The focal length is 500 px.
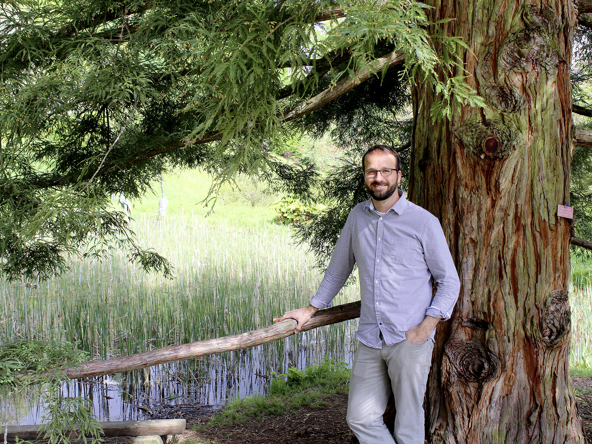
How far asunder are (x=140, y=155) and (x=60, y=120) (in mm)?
460

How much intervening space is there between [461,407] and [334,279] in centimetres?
86

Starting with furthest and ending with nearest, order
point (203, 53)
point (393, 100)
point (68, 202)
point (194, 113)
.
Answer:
point (393, 100) > point (194, 113) > point (68, 202) > point (203, 53)

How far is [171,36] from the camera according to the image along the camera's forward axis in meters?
2.34

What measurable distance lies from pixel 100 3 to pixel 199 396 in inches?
149

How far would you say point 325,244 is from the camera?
5630mm

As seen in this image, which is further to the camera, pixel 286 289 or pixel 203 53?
pixel 286 289

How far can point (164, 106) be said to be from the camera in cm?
339

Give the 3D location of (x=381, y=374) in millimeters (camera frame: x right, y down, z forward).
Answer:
(398, 711, 2323)

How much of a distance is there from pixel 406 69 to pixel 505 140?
2.82ft

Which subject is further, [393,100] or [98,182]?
[393,100]

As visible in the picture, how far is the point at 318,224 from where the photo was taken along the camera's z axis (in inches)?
180

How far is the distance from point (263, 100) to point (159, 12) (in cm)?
83

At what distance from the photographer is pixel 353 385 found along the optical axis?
92.8 inches

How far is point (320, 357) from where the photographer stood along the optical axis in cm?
594

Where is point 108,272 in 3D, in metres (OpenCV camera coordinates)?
(-2.79, 0.74, 7.51)

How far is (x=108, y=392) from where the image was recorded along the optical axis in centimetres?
508

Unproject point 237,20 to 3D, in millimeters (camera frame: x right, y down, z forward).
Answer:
(-213, -733, 1831)

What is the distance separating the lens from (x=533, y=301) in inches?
92.0

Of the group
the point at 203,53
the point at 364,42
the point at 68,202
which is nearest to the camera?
the point at 364,42

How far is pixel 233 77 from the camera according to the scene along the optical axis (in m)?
1.71

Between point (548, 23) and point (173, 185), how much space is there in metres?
18.9

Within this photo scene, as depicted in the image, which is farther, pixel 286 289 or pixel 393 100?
pixel 286 289
